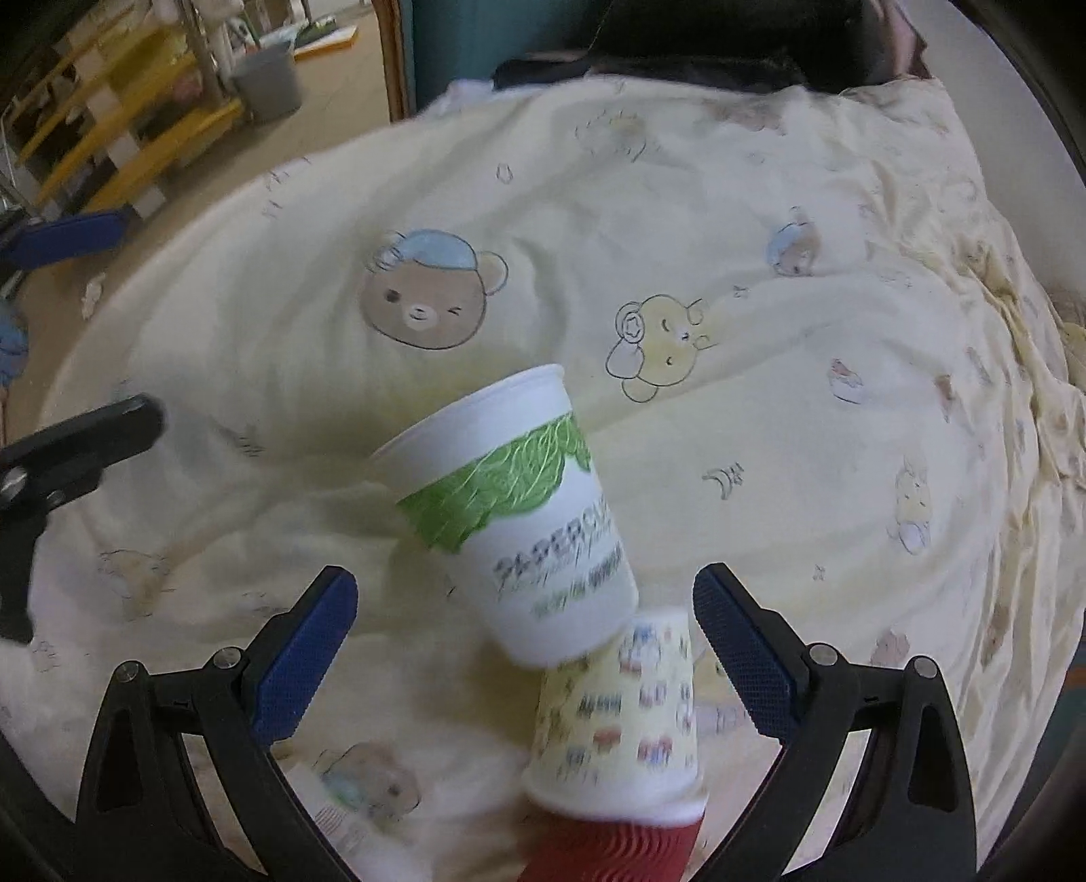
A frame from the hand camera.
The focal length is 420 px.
1. For a two-finger grasp, how wide is the paper cup at pixel 495,482? I need it in inches. Roughly is fine.
Approximately 2 in.
2. closest to cam between the cream cartoon-print bedspread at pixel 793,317 and the paper cup at pixel 495,482?
The paper cup.
3. How far are the paper cup at pixel 495,482 and the cream cartoon-print bedspread at pixel 793,317 from each other? I need it in inches. Roughly is fine.
Approximately 7 in.
